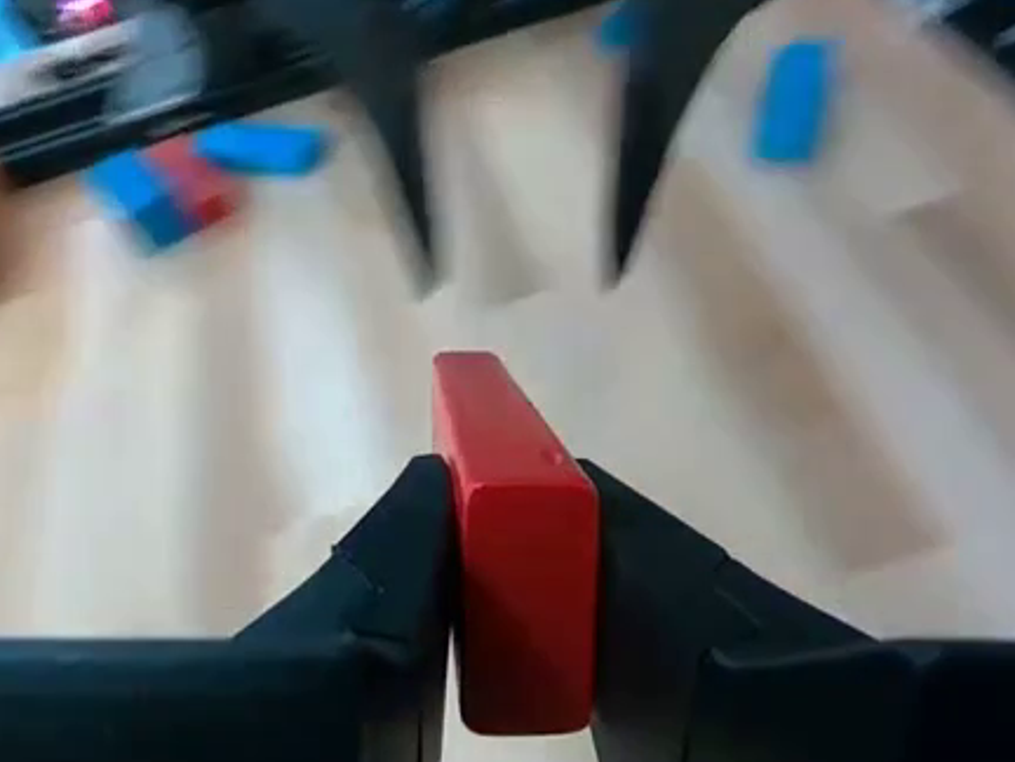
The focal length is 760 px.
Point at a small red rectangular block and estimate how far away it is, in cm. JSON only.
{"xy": [522, 492], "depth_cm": 7.8}
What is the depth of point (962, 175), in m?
0.32
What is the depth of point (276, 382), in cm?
34.0
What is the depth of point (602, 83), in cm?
41.7
